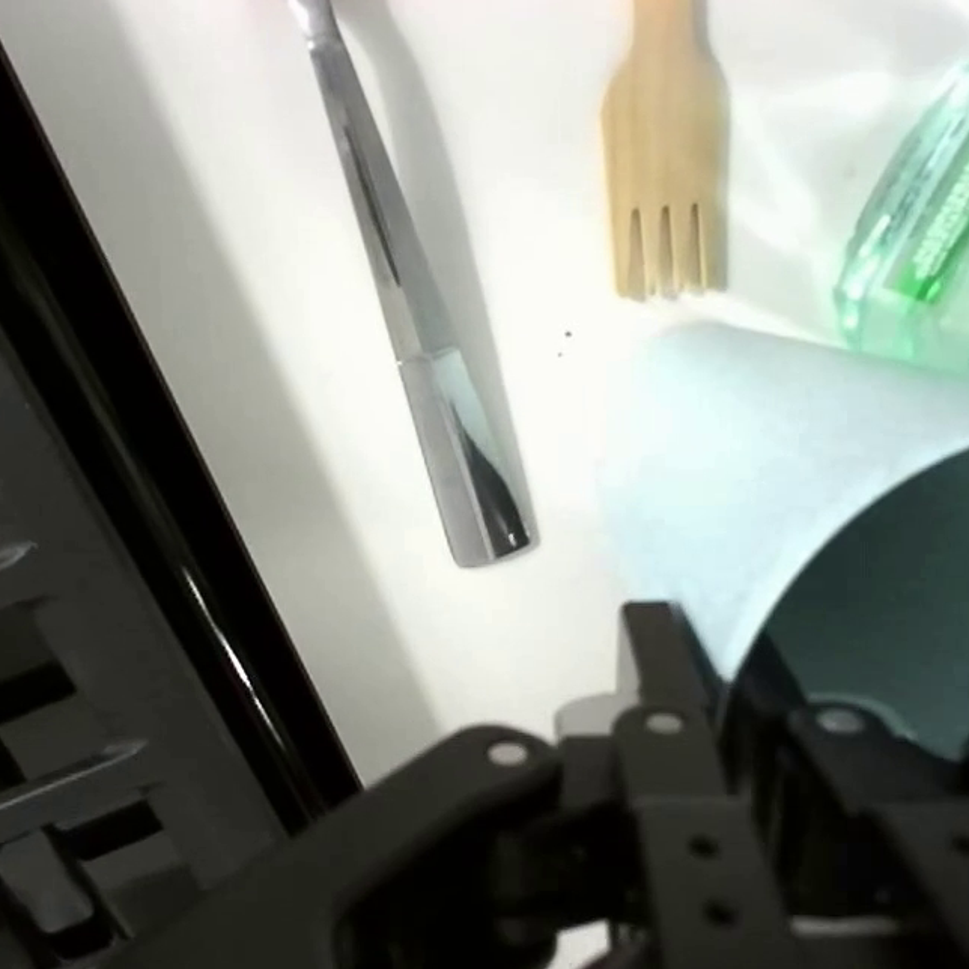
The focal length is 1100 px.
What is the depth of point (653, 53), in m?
0.233
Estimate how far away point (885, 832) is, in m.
0.100
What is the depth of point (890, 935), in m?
0.096
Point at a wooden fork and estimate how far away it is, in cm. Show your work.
Position in the image: (662, 115)
Endpoints: (605, 149), (722, 149)
Span in the image = 722 - 605 = 117 px
Real span ~ 2.7 cm
Distance = focal length * real span / span in the image = 1100 * 2.7 / 117 = 25.4 cm
